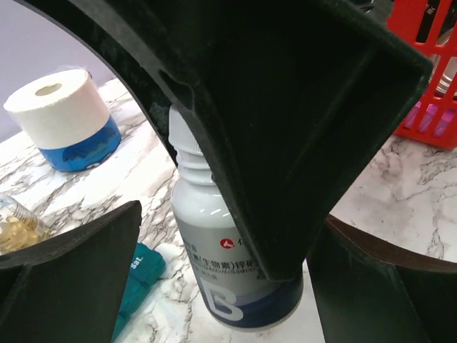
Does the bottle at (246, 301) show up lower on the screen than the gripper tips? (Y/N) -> Y
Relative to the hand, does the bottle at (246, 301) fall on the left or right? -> right
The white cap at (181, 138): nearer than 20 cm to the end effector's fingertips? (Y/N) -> Y
